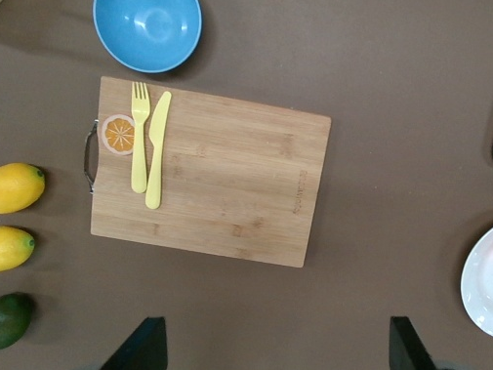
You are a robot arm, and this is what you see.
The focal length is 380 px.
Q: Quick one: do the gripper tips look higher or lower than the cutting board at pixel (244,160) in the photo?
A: In the photo, the gripper tips appear lower than the cutting board at pixel (244,160).
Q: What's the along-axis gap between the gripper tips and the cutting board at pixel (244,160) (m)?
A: In the pointing direction, the distance still to close between the jaws and the cutting board at pixel (244,160) is 0.400 meters.
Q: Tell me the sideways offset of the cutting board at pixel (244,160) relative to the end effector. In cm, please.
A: With respect to the gripper tips, the lateral displacement of the cutting board at pixel (244,160) is 7.6 centimeters to the left.
